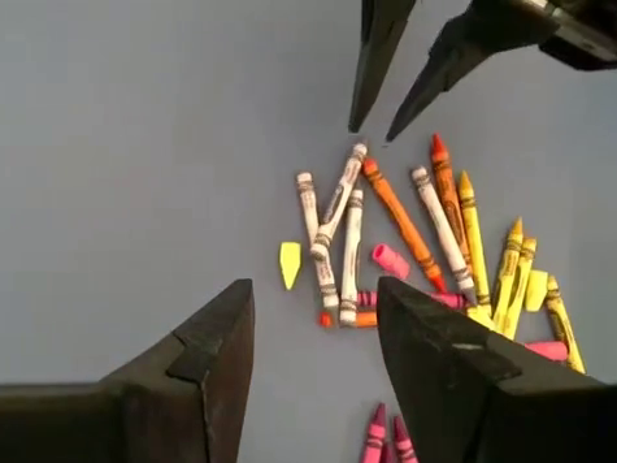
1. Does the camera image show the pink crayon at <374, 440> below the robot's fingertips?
yes
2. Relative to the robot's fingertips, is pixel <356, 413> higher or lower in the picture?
lower
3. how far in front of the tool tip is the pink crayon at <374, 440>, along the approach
~78 millimeters
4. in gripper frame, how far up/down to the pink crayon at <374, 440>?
129 millimeters down
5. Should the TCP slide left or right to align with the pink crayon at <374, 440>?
right
